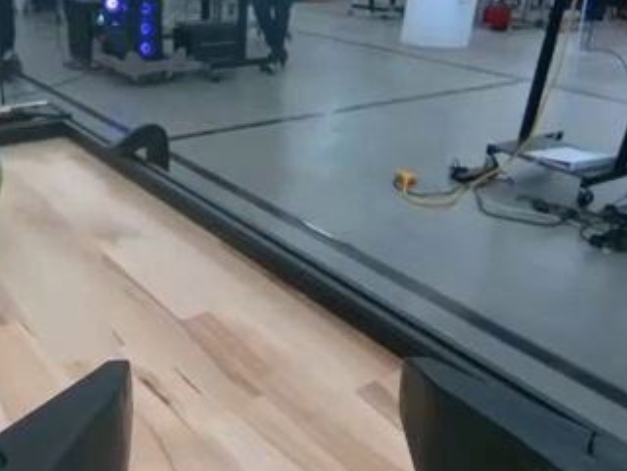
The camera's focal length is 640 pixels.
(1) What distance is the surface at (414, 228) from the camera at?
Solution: 2.783 meters.
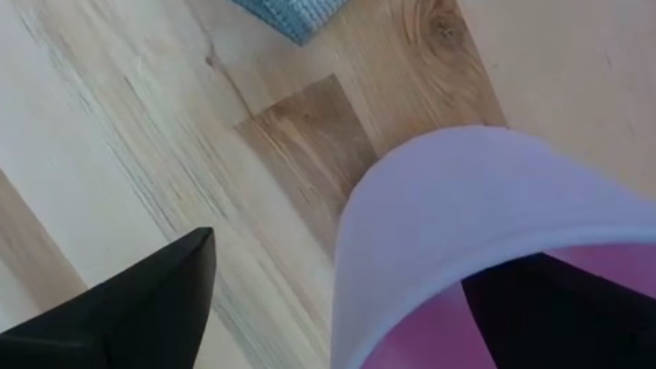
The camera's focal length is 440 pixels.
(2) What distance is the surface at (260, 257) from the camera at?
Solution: 0.175 meters.
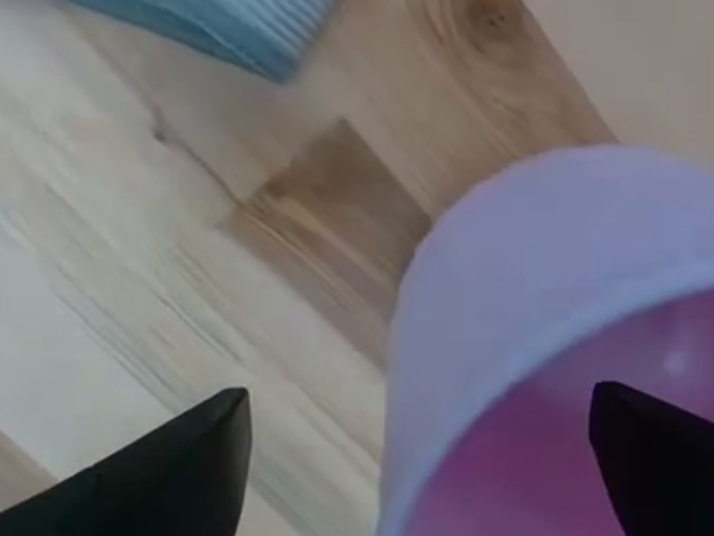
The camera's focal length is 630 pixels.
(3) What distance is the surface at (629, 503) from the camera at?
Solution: 0.091 meters.
